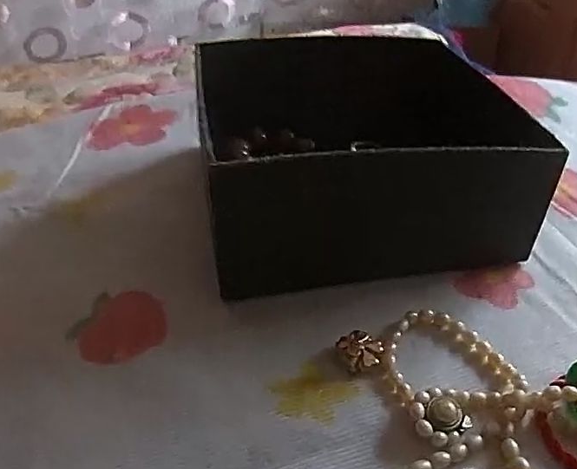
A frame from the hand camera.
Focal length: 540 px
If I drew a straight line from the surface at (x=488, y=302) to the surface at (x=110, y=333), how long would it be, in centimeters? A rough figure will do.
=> That's roughly 14 cm.
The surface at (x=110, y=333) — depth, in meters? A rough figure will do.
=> The surface at (x=110, y=333) sits about 0.18 m away.
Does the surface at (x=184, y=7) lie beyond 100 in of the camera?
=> no
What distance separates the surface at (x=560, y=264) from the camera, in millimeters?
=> Estimated at 210 mm.
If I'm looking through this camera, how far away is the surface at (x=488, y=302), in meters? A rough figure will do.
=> 0.19 m, roughly.
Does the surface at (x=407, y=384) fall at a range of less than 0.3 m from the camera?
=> yes
